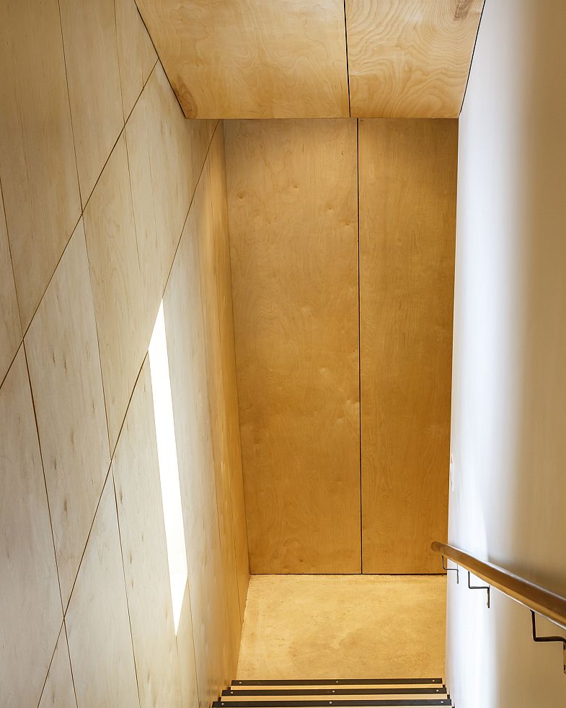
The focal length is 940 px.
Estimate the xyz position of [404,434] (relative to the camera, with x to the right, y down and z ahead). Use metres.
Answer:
(1.06, 0.70, 8.23)

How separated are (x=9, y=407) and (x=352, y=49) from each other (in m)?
3.08

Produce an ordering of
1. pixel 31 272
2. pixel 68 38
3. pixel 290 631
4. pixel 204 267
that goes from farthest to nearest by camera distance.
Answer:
1. pixel 290 631
2. pixel 204 267
3. pixel 68 38
4. pixel 31 272

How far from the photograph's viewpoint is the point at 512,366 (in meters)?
3.29

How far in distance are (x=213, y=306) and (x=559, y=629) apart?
4.42m

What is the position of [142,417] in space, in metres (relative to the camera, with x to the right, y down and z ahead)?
(-0.60, 0.27, 3.99)

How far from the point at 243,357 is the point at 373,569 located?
2.38 meters

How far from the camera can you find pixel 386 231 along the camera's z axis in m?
7.73

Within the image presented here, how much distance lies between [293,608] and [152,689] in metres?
4.37

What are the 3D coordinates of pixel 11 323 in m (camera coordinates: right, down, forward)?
(-0.68, -0.08, 2.35)

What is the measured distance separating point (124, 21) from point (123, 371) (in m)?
1.46

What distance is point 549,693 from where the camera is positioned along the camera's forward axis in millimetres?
2622

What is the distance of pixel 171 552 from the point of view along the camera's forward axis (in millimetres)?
4620

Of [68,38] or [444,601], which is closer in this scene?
[68,38]

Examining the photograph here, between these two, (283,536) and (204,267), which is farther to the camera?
(283,536)

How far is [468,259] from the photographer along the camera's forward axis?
14.5 ft

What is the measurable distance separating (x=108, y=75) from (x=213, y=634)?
3.79 m

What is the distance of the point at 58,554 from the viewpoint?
8.78ft

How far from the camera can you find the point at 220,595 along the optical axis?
6.48m

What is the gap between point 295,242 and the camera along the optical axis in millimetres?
7781

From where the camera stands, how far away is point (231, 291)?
7934 mm

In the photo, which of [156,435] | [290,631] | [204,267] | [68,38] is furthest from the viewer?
[290,631]

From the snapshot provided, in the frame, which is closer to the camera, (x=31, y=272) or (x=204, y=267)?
(x=31, y=272)
